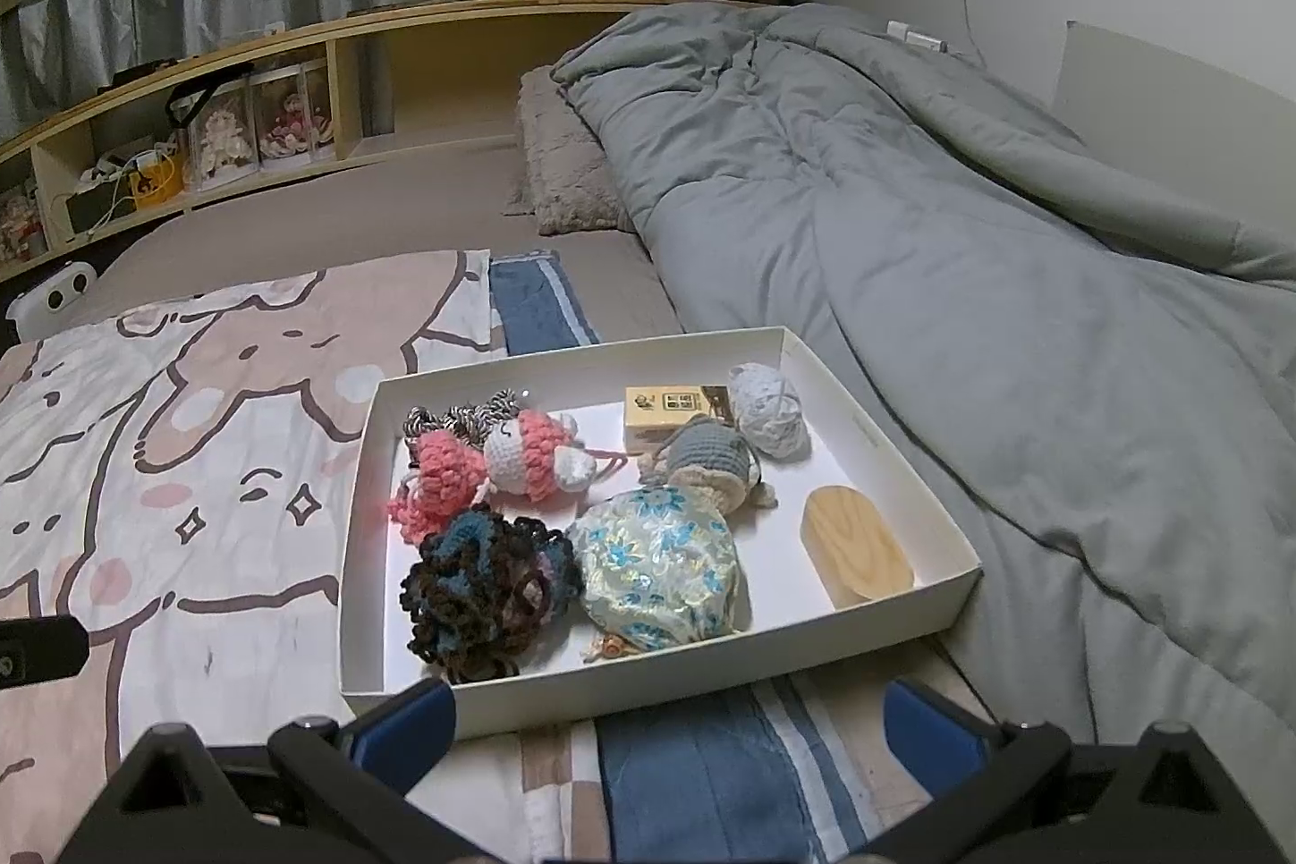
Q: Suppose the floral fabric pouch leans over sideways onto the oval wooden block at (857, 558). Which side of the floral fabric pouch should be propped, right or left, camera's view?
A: right
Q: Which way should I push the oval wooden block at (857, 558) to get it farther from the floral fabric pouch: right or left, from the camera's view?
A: right
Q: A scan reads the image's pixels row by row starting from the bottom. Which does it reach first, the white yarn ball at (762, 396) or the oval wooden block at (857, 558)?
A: the oval wooden block
